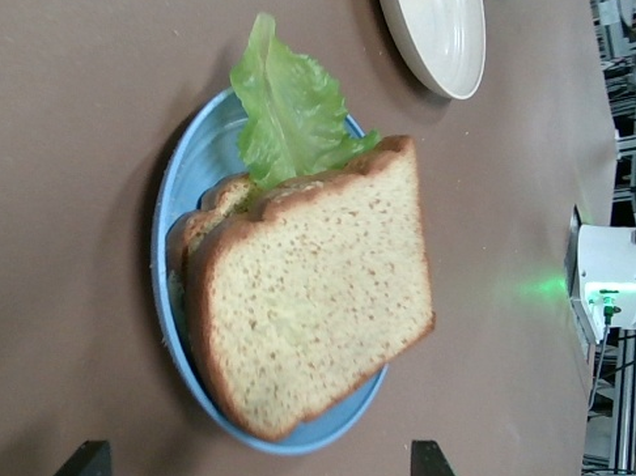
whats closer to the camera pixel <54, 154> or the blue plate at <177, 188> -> Pixel <54, 154>.
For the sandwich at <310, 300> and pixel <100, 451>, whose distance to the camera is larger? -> The sandwich at <310, 300>.
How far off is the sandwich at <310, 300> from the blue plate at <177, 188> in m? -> Approximately 0.082 m.
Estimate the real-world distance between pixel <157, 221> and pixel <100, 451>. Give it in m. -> Approximately 0.099 m.
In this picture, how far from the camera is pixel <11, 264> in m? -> Approximately 0.182 m.
